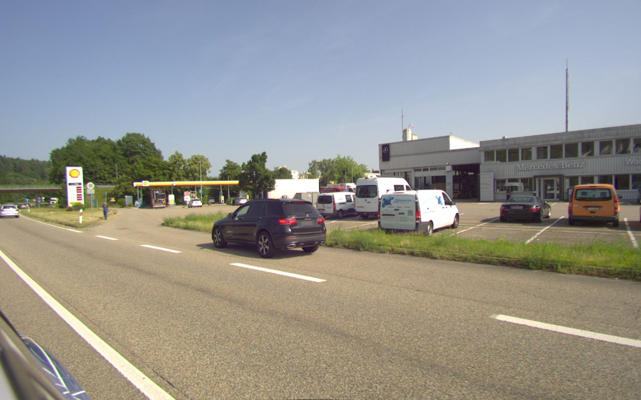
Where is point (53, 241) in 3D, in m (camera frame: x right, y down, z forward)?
(-11.63, 1.82, 14.81)

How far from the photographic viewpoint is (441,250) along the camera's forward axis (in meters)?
9.44

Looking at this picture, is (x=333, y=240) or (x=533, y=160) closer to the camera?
(x=333, y=240)

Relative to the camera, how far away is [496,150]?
118 feet

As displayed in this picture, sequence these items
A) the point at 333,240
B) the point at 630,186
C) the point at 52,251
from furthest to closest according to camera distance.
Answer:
the point at 630,186 → the point at 52,251 → the point at 333,240

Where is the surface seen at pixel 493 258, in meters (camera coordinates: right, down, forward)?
(4.46, 1.44, 8.32)

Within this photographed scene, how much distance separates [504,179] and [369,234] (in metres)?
30.1

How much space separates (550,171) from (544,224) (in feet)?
69.4

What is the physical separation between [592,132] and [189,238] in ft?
117

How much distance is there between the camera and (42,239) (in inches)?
605

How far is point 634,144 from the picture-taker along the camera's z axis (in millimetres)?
28937

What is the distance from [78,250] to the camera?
11.5 meters

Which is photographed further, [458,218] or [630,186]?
[630,186]

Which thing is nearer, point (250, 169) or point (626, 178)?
point (626, 178)

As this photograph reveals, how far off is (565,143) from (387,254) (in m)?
31.6

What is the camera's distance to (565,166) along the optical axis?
1263 inches

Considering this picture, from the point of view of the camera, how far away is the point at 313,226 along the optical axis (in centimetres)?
836

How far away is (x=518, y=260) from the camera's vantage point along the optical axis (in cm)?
796

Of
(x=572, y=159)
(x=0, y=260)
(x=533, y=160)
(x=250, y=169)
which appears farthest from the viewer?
(x=250, y=169)

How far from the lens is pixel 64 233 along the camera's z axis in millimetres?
18977

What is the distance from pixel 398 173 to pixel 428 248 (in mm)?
40986

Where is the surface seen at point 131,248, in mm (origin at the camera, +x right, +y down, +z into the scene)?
(-6638, 1745, 12016)

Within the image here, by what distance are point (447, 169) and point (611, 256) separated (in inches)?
1529
